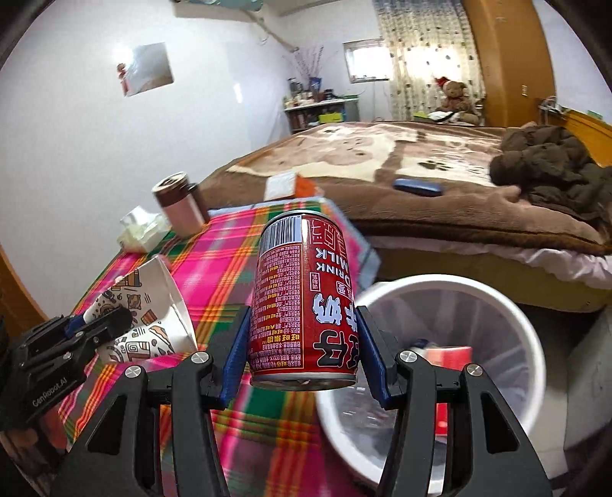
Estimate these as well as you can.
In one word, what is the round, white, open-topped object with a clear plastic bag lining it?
Bin
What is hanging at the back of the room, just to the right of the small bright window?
It is a light-coloured curtain with a dotted pattern.
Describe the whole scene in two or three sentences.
A gripper with black and blue jaws holds a red drink can upside down in a bedroom. Beside it are a table with a bright plaid cloth and a white bin with a few things inside. Behind them is a bed with a brown and cream blanket, and a patterned curtain hangs on the far wall.
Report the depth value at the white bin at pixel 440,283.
247 millimeters
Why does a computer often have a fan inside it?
The fan moves air through the computer to keep its parts from getting too hot.
